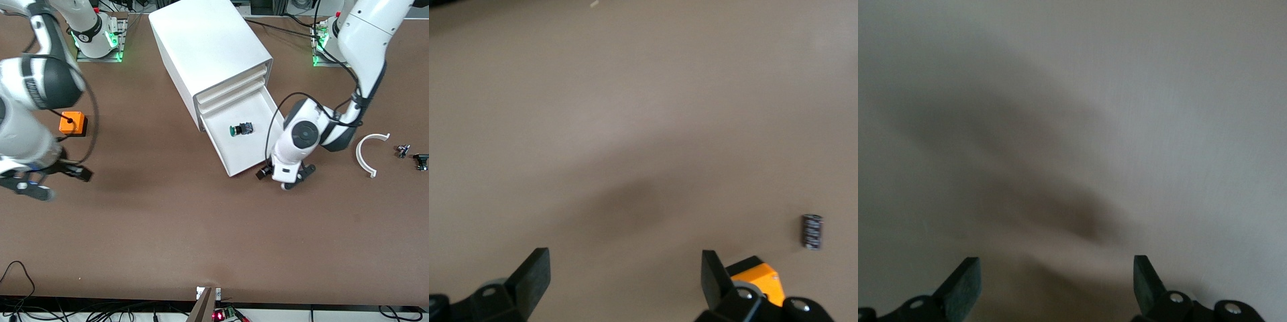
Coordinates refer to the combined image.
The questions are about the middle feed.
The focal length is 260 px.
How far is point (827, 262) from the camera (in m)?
0.52
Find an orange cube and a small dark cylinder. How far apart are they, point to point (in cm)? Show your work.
Orange cube: at (757, 274), depth ~ 44.8 cm
Small dark cylinder: at (812, 232), depth ~ 48.1 cm
Gap across the image ~ 13.4 cm
Depth gap = 48.1 - 44.8 = 3.3 cm
Distance = sqrt(gap across the image**2 + depth gap**2) = sqrt(13.4**2 + 3.3**2) = 13.8 cm
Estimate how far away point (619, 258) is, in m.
0.47
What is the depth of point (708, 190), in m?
0.47
